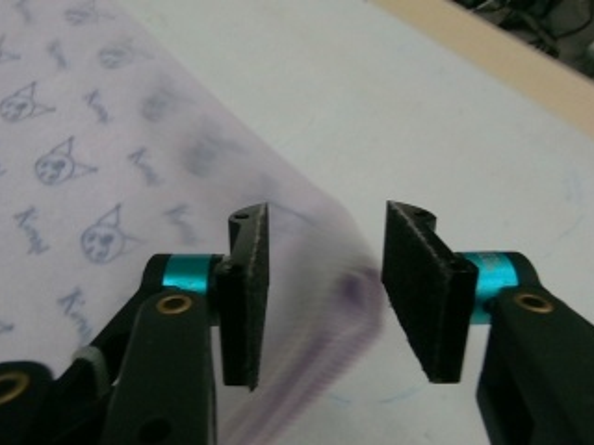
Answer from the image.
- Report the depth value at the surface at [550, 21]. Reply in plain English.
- It's roughly 135.0 cm from the lens.
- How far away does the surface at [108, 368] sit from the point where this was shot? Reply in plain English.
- Roughly 6.6 cm.
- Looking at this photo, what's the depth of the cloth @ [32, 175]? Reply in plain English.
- Roughly 18.8 cm from the viewpoint.
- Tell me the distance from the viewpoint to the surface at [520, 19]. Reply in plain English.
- The camera is 134.1 cm from the surface at [520, 19].
